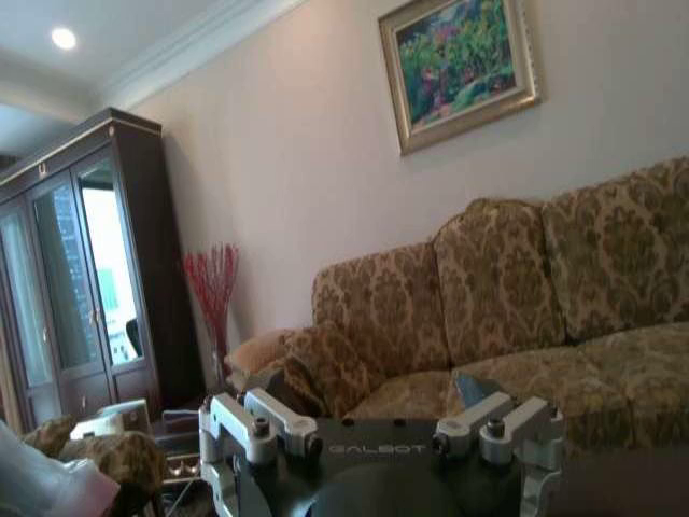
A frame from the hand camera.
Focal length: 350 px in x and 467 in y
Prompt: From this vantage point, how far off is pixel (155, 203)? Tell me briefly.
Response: Maybe 2.6 m.

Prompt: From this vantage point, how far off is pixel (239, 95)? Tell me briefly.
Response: Maybe 2.5 m.

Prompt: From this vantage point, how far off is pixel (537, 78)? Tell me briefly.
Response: Maybe 1.9 m.

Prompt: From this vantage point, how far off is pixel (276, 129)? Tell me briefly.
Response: Maybe 2.5 m.

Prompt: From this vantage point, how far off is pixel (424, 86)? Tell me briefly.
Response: Maybe 2.1 m.

